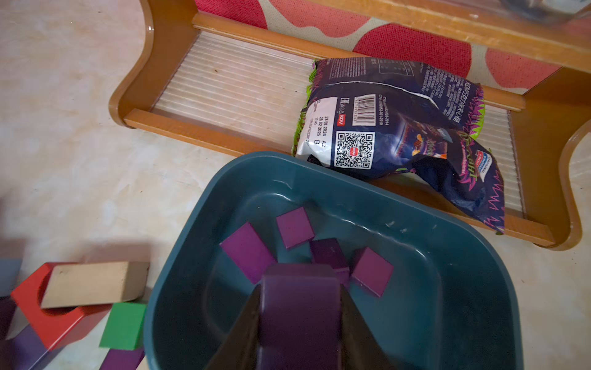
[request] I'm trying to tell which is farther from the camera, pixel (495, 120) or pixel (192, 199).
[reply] Pixel (495, 120).
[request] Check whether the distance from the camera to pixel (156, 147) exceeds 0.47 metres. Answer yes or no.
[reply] No.
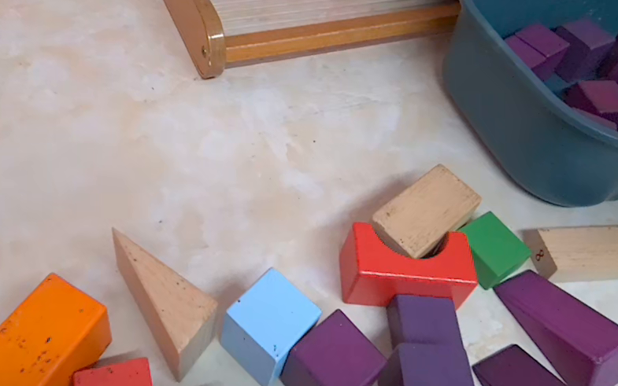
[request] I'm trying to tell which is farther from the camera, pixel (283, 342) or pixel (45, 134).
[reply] Pixel (45, 134).
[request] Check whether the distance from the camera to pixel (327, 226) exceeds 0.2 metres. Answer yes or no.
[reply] Yes.
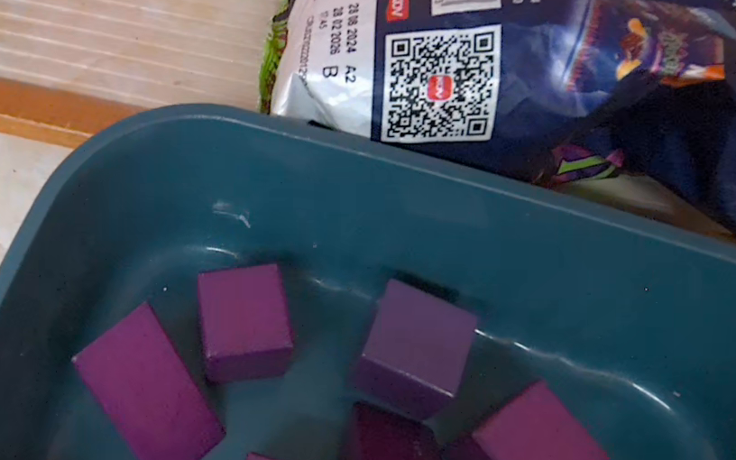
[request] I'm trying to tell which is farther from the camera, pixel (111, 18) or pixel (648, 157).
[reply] Pixel (111, 18).
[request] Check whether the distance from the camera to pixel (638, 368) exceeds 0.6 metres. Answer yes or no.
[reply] No.
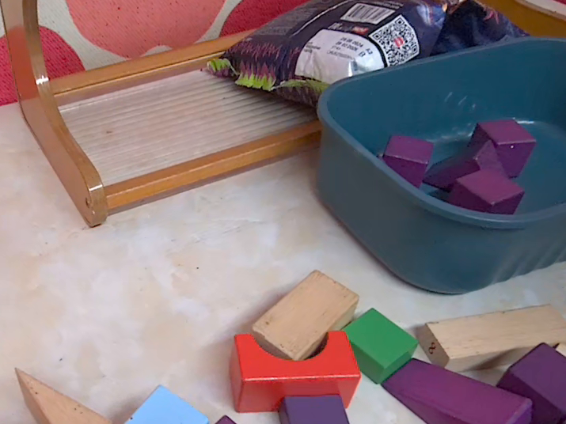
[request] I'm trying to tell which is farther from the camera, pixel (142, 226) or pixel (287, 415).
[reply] Pixel (142, 226).
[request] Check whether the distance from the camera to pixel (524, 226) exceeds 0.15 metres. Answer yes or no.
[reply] Yes.
